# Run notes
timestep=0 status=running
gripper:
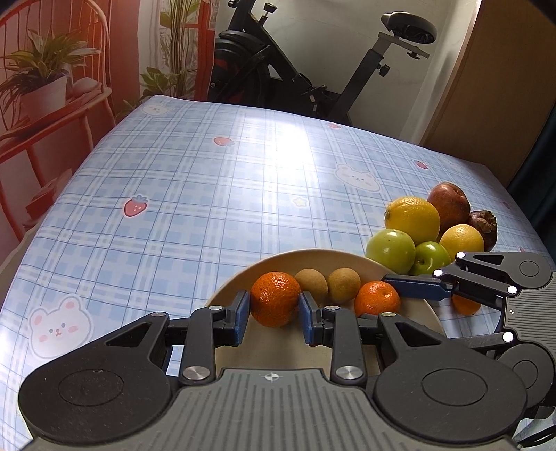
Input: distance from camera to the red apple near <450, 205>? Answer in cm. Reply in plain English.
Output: Close to 25.5 cm.
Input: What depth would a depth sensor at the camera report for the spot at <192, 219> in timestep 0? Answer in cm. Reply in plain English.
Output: Roughly 23.6 cm.
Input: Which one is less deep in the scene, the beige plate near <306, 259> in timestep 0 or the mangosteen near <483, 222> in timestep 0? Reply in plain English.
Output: The beige plate is closer.
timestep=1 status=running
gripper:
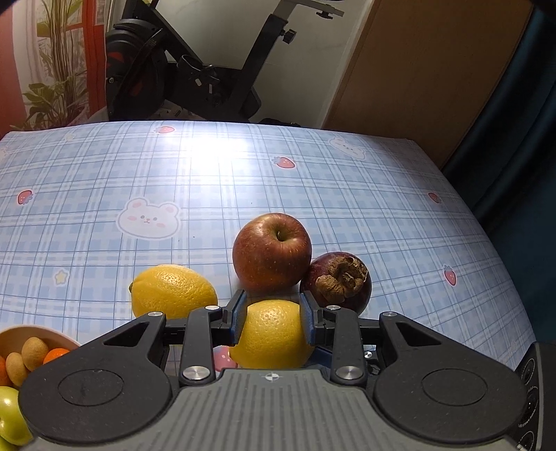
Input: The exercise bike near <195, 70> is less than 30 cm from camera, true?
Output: No.
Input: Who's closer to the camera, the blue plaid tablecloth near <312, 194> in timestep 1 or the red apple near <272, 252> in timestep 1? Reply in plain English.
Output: It's the red apple.
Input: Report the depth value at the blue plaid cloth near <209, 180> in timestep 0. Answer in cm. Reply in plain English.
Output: I'd say 27.6 cm.
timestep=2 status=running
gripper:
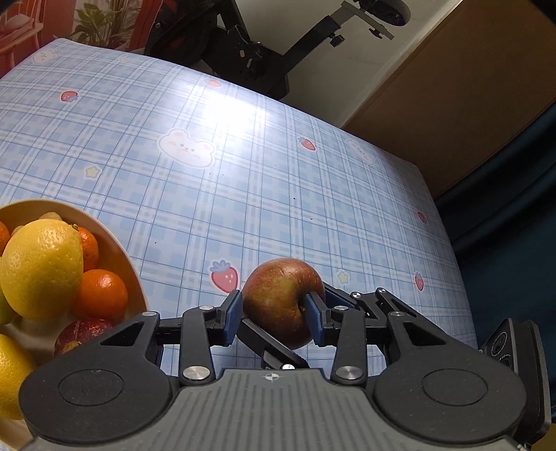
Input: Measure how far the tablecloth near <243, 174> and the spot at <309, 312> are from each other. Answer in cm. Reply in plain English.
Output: Approximately 18.9 cm.
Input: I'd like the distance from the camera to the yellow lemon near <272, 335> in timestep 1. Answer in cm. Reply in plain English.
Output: 13.6 cm, roughly.
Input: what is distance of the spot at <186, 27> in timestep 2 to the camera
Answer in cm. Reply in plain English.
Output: That's 75.6 cm.
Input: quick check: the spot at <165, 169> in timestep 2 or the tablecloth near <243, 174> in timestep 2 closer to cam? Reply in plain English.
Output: Pretty sure it's the spot at <165, 169> in timestep 2.
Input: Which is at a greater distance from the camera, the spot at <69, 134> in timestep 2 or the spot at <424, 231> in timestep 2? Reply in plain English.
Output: I think the spot at <424, 231> in timestep 2.
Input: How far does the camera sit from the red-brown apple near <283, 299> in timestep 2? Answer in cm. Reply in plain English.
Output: I'd estimate 14.9 cm.
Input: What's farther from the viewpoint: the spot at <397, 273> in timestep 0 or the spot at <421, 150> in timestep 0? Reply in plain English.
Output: The spot at <421, 150> in timestep 0, by depth.
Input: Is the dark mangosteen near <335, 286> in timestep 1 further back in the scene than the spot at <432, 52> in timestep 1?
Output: No.
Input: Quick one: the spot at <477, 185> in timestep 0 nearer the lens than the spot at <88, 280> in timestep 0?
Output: No.
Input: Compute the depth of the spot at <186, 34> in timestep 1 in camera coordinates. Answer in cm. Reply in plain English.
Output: 87.6 cm, roughly.
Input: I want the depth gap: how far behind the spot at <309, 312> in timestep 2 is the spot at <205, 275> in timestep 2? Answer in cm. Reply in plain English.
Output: Estimated 7.4 cm.
